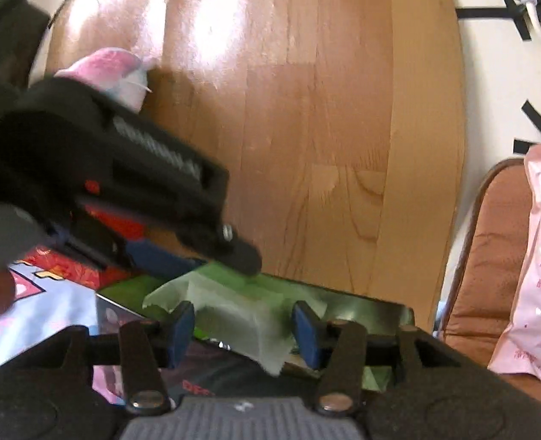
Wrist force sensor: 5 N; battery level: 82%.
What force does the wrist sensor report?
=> The wrist sensor reports a force of 5 N.
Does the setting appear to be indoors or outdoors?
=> The setting appears to be indoors.
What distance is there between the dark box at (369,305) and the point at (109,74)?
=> 0.383 meters.
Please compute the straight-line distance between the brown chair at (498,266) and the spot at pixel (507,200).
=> 0.076 meters.
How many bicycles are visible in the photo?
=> There are zero bicycles visible in the photo.
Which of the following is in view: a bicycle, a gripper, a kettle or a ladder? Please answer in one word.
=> Gripper.
